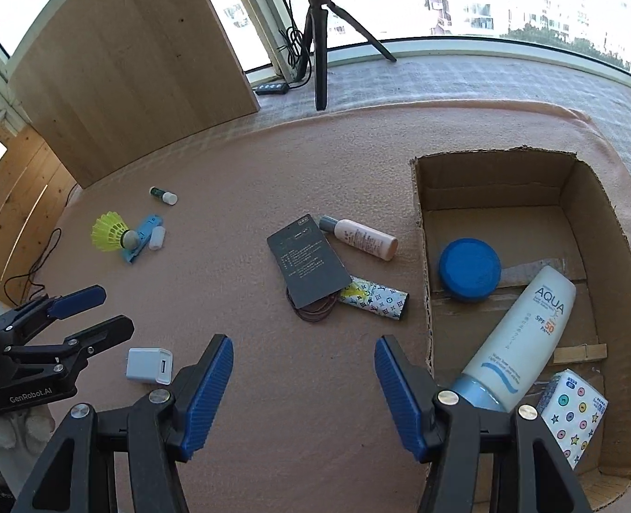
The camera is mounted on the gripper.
the blue lid at 469,276 depth value ... 18.7 centimetres
sensor-to-pixel 279,252 distance ... 27.0 centimetres
the patterned tube distance from lens ... 21.3 centimetres
pink bottle position in the image ... 364,238
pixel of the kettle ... Not in frame
